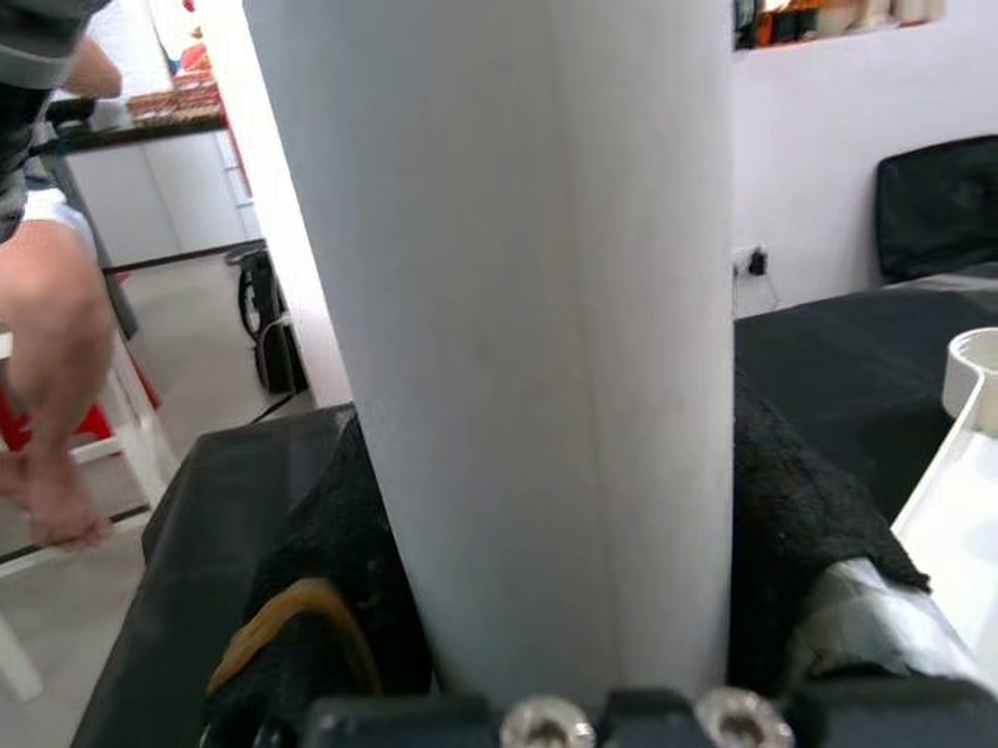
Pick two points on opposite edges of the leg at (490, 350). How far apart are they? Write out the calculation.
Physical size: about 3.8 cm
Endpoints: (340, 350), (732, 350)
Apparent size = 732 - 340 = 392 px
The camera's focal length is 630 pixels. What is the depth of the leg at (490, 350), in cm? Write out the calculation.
Distance from the camera = focal length * physical size / apparent size = 630 * 3.8 / 392 = 6.1 cm
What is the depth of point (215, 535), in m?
0.335
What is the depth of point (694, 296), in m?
0.062
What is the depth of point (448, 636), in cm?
6.0
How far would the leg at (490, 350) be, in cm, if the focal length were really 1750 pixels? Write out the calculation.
Distance from the camera = focal length * physical size / apparent size = 1750 * 3.8 / 392 = 17.0 cm
